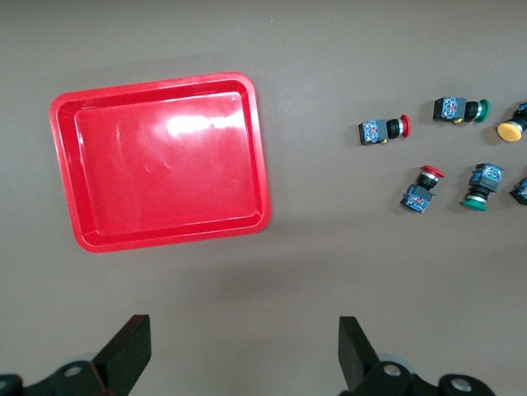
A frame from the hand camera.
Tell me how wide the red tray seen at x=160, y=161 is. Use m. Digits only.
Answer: 0.330
